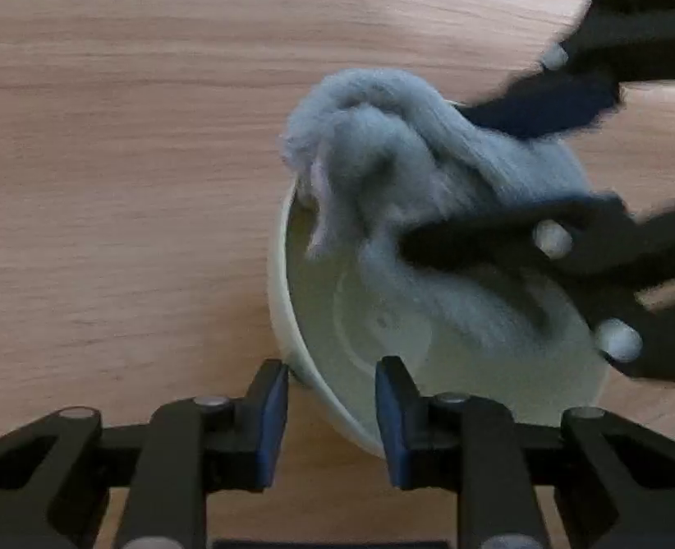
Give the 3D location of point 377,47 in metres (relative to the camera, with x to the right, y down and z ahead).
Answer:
(0.021, -0.120, 0.314)

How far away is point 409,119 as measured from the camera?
141 mm

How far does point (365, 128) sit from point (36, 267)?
150mm

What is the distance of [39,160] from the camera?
0.23 m

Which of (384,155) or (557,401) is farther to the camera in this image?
(557,401)

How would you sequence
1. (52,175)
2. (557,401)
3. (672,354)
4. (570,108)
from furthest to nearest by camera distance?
(52,175)
(557,401)
(570,108)
(672,354)

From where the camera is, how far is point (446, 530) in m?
0.25

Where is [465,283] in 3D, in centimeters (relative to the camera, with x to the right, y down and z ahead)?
(3.3, 0.2, 15.7)

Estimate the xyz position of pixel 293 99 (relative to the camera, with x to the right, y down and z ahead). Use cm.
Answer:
(-2.1, -8.2, 28.5)

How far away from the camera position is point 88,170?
0.780ft

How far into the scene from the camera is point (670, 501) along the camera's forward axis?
0.07m

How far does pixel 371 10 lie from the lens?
0.32m

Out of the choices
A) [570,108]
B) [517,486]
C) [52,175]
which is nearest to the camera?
[517,486]

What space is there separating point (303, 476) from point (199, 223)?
0.358 ft

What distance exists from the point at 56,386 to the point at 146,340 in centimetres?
4.0

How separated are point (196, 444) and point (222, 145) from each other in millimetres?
196

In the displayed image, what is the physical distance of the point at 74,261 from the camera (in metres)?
0.23

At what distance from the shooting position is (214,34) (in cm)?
27.9

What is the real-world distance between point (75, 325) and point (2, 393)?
39 millimetres

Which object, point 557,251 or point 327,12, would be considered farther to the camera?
point 327,12

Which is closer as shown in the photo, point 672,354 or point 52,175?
point 672,354

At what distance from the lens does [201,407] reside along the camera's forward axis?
10.2 cm

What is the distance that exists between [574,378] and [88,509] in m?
0.15
